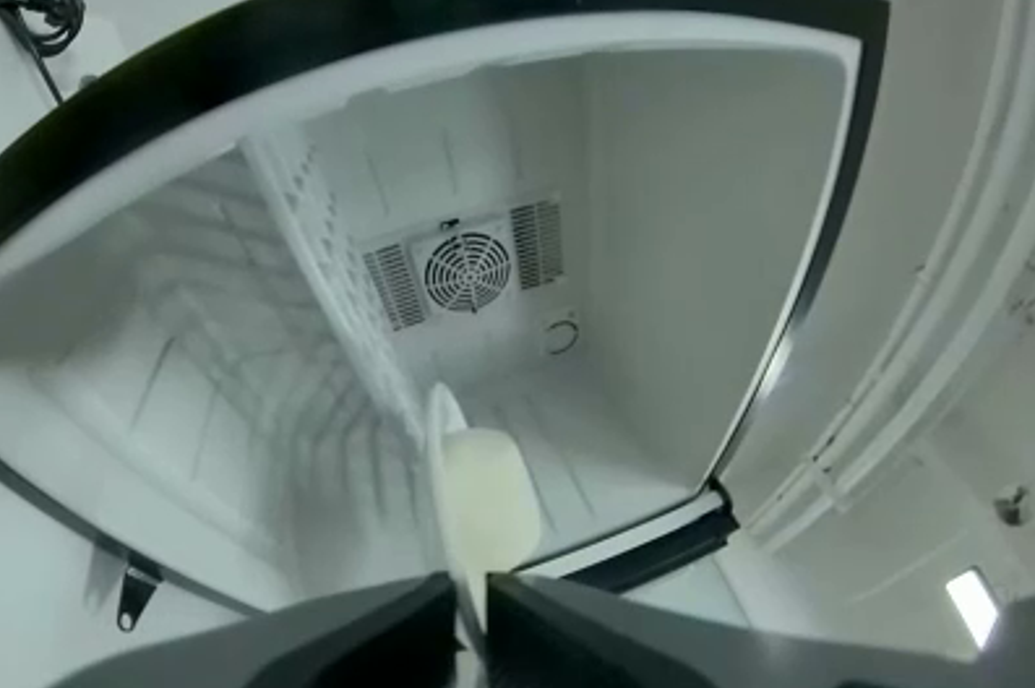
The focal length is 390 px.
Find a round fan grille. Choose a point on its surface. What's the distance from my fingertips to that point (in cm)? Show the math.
Where the fingertips would meet: at (503, 561), depth ≈ 11.0 cm
Round fan grille: at (467, 269), depth ≈ 34.4 cm
Ahead = object depth - fingertip depth = 34.4 - 11.0 = 23.4 cm
Right of the fingertips ≈ -1.6 cm
Down from the fingertips ≈ -15.3 cm
Total distance = √(ahead² + right² + down²) = √(23.4² + (-1.6)² + (-15.3)²) = 28.0 cm
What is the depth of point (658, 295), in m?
0.30
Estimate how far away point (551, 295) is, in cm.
39.9
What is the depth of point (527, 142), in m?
0.28
